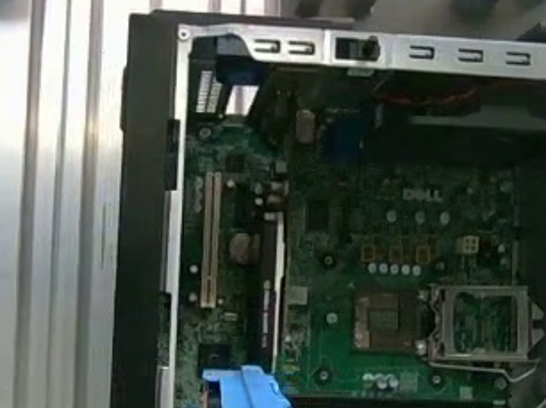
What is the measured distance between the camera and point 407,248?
473 millimetres

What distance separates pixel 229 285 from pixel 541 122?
0.207m

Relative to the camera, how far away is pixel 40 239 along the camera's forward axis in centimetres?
46.0

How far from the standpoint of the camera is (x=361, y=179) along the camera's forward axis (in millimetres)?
476

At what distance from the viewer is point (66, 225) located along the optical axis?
1.522 feet

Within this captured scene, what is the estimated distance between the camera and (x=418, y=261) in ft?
1.531

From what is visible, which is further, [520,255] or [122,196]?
[520,255]

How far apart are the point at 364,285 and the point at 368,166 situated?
7.9 centimetres

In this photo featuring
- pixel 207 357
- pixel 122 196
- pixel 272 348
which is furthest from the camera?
pixel 207 357

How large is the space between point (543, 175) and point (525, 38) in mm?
95

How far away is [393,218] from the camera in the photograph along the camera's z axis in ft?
1.535

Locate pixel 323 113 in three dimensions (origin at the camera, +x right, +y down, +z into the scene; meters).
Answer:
(0.030, -0.055, 0.447)

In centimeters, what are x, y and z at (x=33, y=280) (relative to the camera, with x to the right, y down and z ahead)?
(-15.9, 5.1, 45.6)

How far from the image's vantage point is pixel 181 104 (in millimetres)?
311

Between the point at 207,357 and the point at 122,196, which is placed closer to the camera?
the point at 122,196

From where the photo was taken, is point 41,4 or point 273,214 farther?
point 41,4

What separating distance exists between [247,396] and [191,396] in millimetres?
269

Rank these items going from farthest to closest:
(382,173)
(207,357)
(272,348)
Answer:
(382,173)
(207,357)
(272,348)

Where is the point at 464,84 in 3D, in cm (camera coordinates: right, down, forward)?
(8.6, -5.3, 33.4)

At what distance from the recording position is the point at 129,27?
30.7 cm

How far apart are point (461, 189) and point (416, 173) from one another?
32mm

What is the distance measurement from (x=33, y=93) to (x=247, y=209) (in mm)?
165

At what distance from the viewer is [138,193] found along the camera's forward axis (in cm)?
29.9
